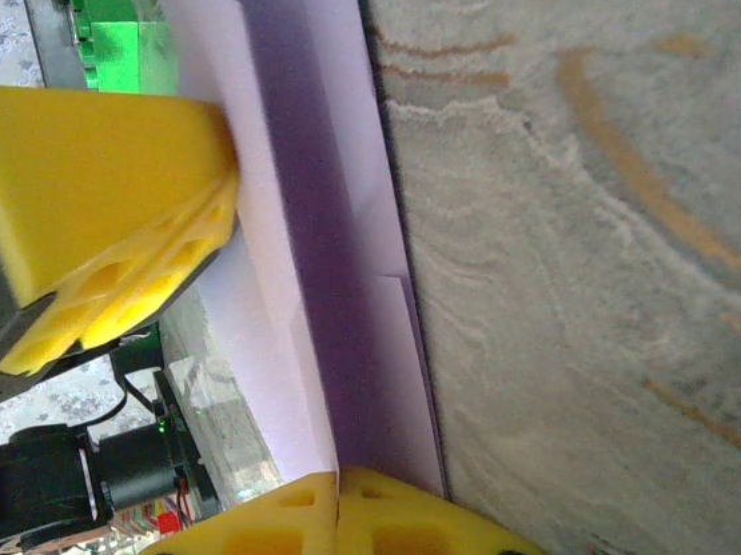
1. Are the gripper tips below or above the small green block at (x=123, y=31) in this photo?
below
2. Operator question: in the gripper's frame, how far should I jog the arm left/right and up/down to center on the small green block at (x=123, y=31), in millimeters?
left by 93, up by 81
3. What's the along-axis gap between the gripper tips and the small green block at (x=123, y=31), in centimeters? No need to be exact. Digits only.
19
